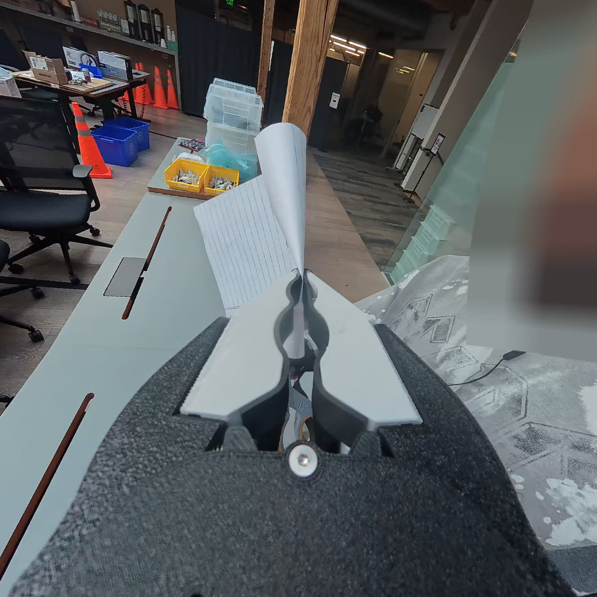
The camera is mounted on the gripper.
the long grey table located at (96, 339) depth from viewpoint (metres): 0.83
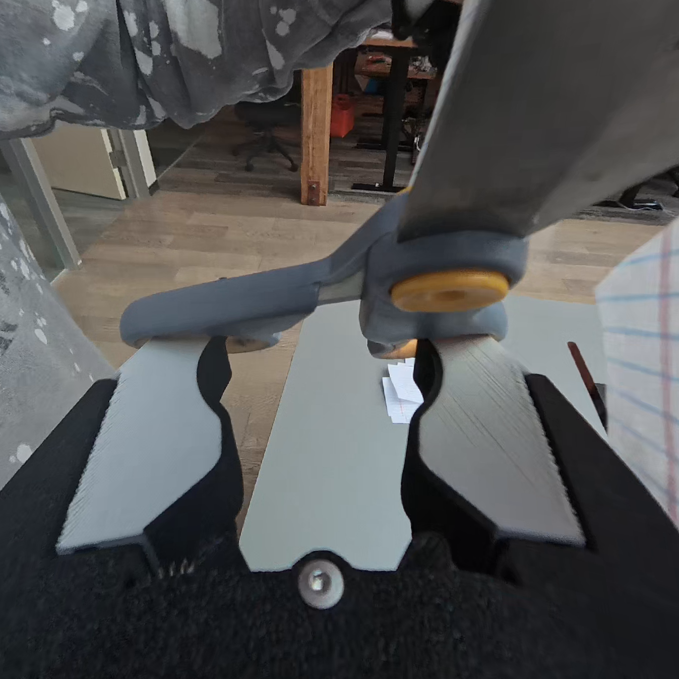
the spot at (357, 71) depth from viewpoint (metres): 3.71
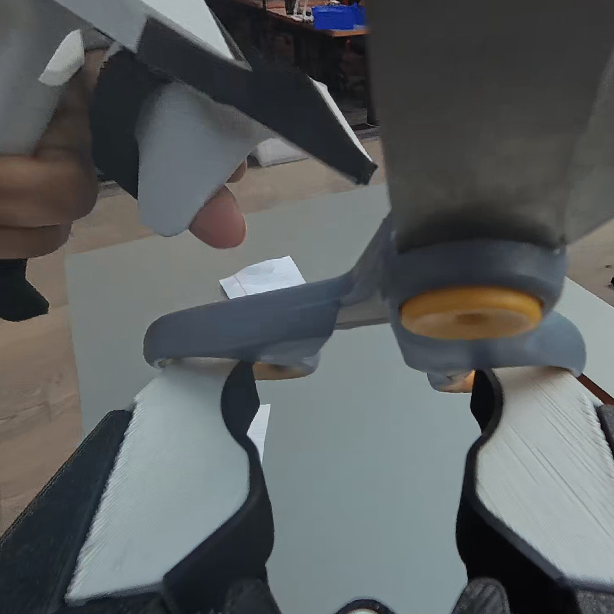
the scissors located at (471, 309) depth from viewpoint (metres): 0.06
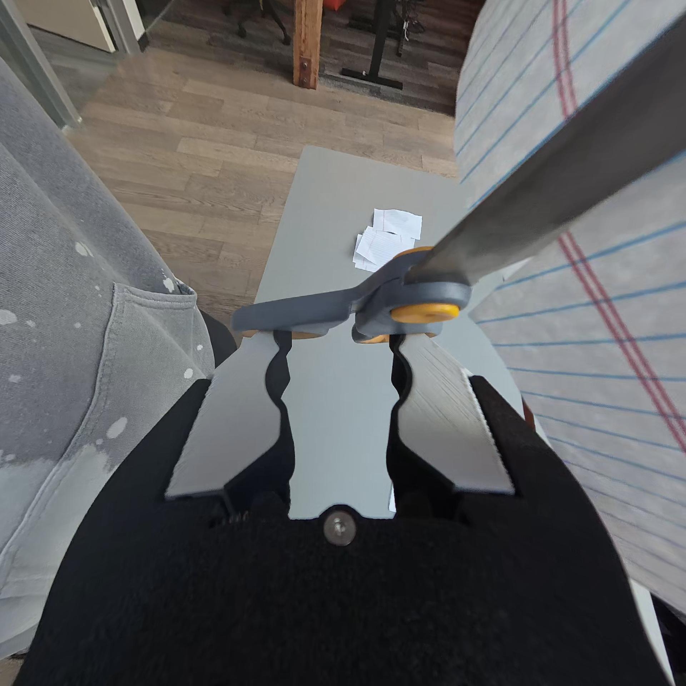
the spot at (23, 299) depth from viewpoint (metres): 0.15
